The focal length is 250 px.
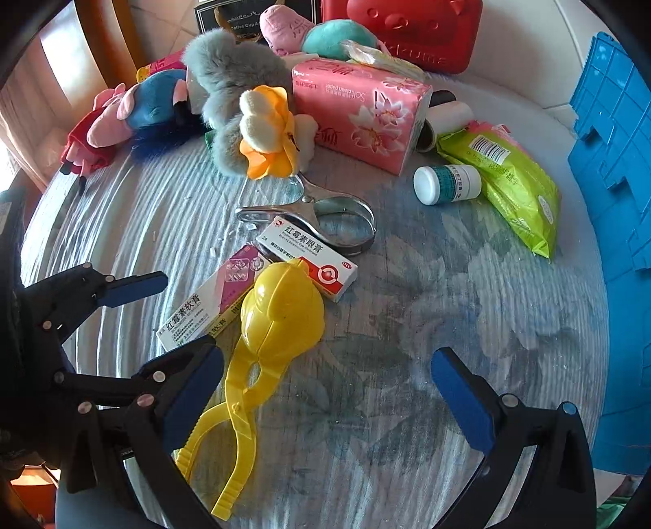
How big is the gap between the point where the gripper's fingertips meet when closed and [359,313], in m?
0.051

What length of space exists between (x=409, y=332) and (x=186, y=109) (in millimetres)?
337

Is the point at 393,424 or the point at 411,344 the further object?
the point at 411,344

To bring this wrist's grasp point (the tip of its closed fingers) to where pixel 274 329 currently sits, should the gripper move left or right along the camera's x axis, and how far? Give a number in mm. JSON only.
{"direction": "left", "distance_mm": 29}

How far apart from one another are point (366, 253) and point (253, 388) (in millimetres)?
127

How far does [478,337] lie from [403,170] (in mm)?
170

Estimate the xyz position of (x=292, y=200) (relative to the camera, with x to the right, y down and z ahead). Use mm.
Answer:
(-29, -67, 213)

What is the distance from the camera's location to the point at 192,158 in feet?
0.806

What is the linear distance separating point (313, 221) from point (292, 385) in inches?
4.54

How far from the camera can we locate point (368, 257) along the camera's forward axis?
0.190 meters

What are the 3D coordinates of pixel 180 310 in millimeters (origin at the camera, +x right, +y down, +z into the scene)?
(-104, 25, 158)

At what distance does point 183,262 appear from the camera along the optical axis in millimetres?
192

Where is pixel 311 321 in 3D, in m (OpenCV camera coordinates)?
(-0.008, 0.026, 0.145)

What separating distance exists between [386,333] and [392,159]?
0.151 m

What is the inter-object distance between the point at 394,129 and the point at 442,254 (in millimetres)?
110

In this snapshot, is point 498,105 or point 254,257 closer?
point 254,257

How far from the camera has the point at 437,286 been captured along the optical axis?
7.08 inches

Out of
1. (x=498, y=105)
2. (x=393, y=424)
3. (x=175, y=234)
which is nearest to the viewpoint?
(x=393, y=424)

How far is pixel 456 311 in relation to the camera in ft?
0.565

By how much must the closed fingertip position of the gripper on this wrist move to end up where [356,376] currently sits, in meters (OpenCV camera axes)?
(0.020, 0.030, 0.028)

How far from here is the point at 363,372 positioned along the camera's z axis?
158 millimetres

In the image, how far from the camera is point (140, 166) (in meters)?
0.249

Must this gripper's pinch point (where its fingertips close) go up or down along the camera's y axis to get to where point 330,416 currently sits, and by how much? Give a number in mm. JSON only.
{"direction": "down", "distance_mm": 56}

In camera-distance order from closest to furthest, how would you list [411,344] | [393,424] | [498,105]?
1. [393,424]
2. [411,344]
3. [498,105]

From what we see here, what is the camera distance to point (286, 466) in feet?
0.435

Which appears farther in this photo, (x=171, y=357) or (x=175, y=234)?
(x=175, y=234)

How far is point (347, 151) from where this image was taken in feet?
0.738
